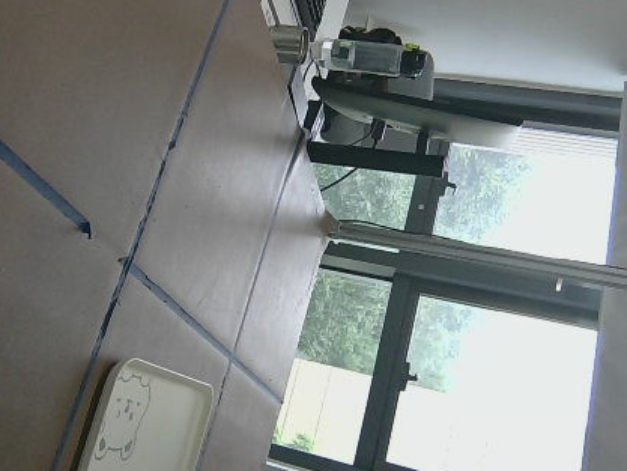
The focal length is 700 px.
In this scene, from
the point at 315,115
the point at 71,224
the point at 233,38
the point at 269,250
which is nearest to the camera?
the point at 71,224

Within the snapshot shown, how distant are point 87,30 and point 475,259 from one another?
1.080m

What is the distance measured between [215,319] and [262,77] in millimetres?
336

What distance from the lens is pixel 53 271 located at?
55.1 cm

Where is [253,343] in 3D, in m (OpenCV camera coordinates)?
(-0.098, 0.176, 1.131)

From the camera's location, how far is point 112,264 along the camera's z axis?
641 millimetres

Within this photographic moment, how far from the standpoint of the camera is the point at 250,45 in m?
0.889

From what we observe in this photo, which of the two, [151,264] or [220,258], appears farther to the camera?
[220,258]

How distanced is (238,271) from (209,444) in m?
0.255

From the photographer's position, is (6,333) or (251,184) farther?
(251,184)

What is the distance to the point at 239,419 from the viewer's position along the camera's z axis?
44.41 inches

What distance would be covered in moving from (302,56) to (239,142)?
0.228 m

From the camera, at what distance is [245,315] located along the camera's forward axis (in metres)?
1.069

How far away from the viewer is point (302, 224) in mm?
1317

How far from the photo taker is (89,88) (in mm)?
556

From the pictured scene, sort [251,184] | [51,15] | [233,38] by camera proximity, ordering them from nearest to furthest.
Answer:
[51,15] < [233,38] < [251,184]

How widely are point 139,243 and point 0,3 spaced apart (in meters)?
0.293

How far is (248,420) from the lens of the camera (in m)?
1.179

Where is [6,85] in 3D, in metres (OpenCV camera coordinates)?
(-0.207, -0.102, 0.461)

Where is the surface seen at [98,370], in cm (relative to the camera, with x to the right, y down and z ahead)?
(-20.3, 12.8, 65.0)

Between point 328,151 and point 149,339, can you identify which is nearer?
point 149,339

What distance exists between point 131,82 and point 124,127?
41 millimetres

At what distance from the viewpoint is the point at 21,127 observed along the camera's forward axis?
484mm
